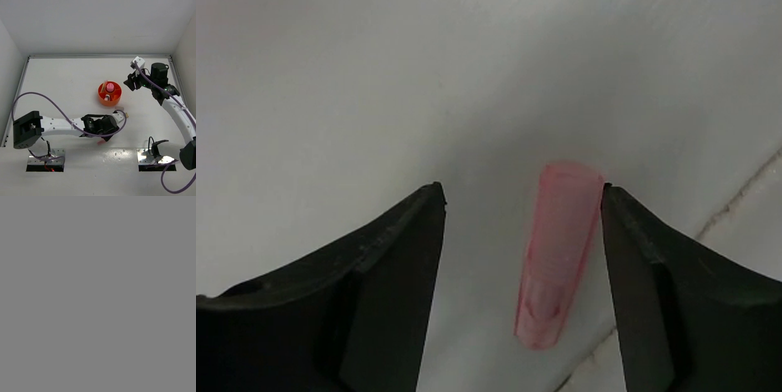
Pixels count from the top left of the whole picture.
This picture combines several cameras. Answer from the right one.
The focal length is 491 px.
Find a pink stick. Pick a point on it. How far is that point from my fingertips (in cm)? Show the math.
Where the fingertips would meet: pixel (520, 197), depth ≈ 14.9 cm
Pink stick: pixel (557, 255), depth ≈ 20.1 cm
Ahead = object depth − fingertip depth = 20.1 − 14.9 = 5.2 cm
Right of the fingertips ≈ 1.3 cm
Down from the fingertips ≈ 3.0 cm
Distance = √(ahead² + right² + down²) = √(5.2² + 1.3² + 3.0²) = 6.1 cm
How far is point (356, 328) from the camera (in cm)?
8.2
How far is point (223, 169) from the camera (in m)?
0.203
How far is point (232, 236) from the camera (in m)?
0.211
